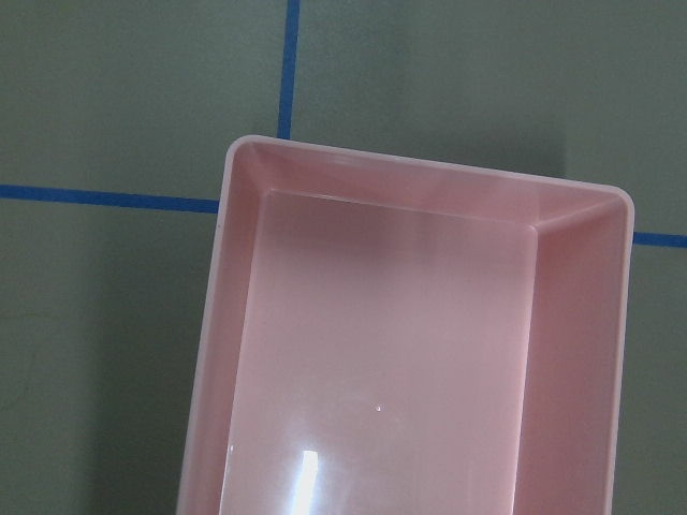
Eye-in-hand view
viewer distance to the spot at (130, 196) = 15 inches
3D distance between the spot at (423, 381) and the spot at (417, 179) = 6 inches
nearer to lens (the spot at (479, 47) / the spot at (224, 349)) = the spot at (224, 349)
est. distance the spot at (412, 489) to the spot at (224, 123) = 12 inches
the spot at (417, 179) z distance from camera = 13 inches
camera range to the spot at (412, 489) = 15 inches
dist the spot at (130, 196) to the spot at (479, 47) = 12 inches
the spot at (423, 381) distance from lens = 15 inches
